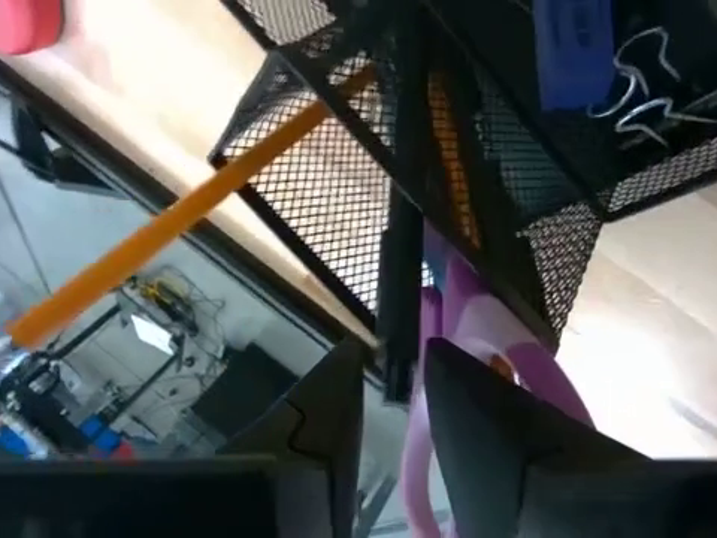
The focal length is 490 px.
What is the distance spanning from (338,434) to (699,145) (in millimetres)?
166

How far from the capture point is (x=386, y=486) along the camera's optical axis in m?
2.84

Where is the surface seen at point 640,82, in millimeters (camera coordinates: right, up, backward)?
(92, 61, -158)

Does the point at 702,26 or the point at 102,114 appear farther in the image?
the point at 102,114

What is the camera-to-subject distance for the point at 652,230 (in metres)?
0.20

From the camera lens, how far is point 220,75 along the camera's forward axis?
27.6 cm

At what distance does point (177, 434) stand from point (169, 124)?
2585 mm

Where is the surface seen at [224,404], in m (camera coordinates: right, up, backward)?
(-0.689, -0.695, -2.465)

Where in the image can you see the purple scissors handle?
[454, 336]

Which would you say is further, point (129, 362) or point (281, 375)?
point (129, 362)

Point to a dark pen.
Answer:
(399, 284)

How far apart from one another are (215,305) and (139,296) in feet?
1.90

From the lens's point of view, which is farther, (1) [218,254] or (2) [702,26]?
(1) [218,254]

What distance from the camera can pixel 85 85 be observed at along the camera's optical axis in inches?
14.12

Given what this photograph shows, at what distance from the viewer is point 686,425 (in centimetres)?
24.8

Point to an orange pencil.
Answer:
(184, 217)

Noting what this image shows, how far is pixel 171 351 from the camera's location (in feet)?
9.86

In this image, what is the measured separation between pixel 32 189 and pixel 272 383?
5.969ft

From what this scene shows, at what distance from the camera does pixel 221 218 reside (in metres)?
0.37

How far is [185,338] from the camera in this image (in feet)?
9.68
